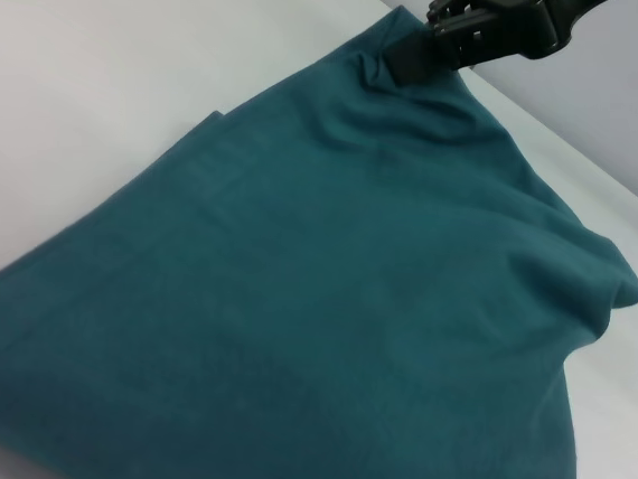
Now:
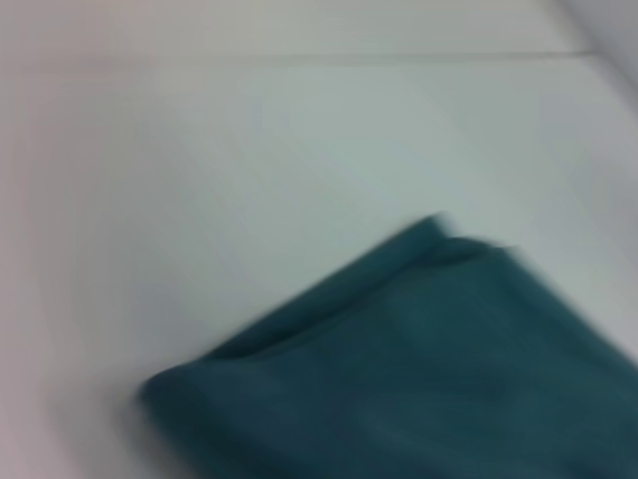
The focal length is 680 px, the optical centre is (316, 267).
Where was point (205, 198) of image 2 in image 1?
out of view
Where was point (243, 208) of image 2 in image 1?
out of view
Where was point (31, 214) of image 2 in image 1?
out of view
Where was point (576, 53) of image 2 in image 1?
out of view
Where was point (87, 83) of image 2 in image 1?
out of view
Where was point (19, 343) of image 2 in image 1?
out of view
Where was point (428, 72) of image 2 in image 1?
out of view
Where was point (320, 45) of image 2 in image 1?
out of view
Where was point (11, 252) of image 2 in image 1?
out of view
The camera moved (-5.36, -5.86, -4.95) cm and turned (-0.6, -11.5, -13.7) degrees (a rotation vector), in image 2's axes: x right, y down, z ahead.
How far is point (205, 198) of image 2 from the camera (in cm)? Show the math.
In image 1: out of view, so can't triangulate
Depth: about 34.0 cm
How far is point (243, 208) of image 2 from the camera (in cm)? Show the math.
In image 1: out of view, so can't triangulate
Depth: about 34.9 cm
